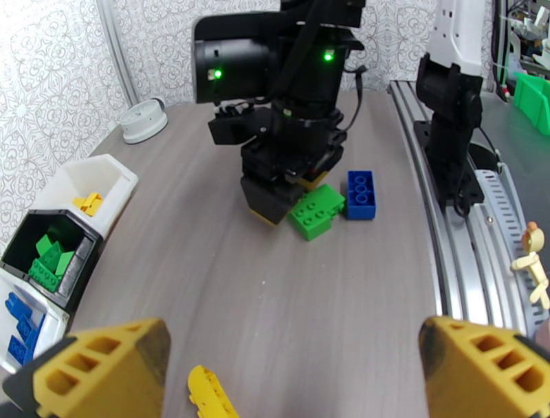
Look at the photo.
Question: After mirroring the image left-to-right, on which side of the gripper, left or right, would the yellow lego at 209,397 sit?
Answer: right

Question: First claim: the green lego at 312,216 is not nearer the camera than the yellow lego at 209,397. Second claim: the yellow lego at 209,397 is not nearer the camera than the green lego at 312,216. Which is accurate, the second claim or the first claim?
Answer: the first claim

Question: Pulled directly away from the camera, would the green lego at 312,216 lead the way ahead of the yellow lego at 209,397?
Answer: yes

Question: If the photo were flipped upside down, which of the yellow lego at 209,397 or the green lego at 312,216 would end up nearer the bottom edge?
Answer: the green lego

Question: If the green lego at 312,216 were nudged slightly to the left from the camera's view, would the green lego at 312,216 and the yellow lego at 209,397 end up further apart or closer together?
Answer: closer together

